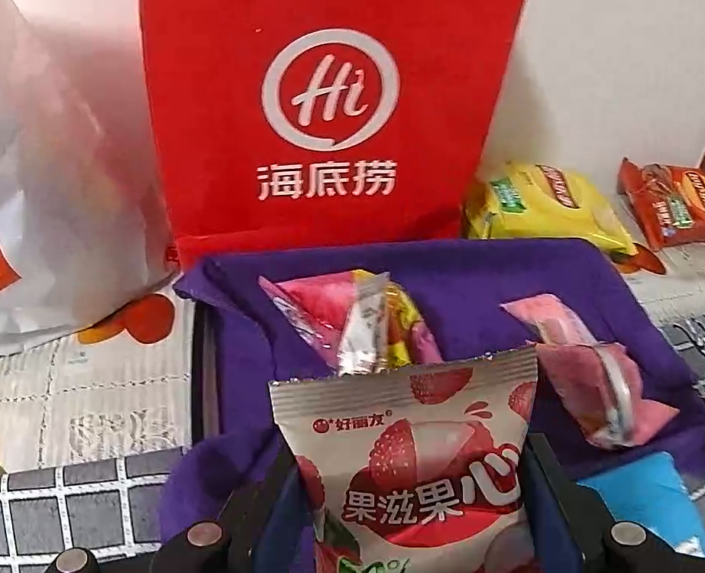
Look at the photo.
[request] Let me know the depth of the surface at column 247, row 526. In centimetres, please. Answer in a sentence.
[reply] From the lens, the surface at column 247, row 526 is about 7.7 cm away.
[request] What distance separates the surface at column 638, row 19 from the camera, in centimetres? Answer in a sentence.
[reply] Looking through the camera, the surface at column 638, row 19 is about 37.4 cm away.
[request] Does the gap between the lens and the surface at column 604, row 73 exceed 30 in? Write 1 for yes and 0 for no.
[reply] 0
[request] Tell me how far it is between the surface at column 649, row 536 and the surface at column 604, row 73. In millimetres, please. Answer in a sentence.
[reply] A string stretched from the surface at column 649, row 536 to the surface at column 604, row 73 would measure 504 mm.
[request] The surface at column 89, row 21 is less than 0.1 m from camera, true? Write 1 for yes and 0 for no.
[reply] 0
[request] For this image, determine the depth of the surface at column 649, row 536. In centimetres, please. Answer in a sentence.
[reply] Looking through the camera, the surface at column 649, row 536 is about 6.1 cm away.
